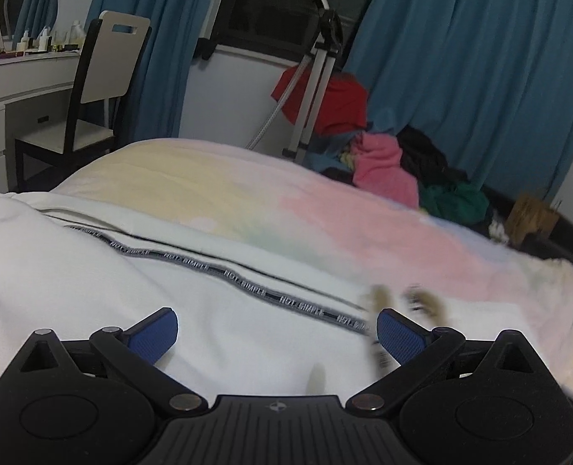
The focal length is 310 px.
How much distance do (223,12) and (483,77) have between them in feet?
4.95

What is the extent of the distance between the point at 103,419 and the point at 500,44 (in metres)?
1.93

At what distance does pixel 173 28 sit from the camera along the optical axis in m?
1.38

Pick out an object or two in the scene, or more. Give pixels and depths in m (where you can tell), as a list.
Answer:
- curtains (484, 71): 1.262 m
- white garment (66, 263)
- window (275, 1)
- bed (400, 221)

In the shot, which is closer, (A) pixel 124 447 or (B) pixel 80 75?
(A) pixel 124 447

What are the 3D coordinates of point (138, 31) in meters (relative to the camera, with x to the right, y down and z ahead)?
(-0.610, -0.846, 0.998)

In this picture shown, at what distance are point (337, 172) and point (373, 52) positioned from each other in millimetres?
685

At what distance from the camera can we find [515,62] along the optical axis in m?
1.17

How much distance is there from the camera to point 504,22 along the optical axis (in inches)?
42.43

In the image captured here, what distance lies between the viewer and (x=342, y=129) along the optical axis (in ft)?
4.25

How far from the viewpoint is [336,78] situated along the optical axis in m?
1.23

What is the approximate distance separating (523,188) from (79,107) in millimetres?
2272

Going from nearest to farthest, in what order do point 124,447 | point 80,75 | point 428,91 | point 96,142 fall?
point 124,447
point 80,75
point 96,142
point 428,91

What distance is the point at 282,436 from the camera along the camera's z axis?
0.05m

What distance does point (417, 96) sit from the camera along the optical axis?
4.587 feet

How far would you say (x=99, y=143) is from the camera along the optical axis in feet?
3.84

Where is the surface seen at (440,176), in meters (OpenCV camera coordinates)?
(0.678, -0.247, 1.245)

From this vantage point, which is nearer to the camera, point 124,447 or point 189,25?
point 124,447
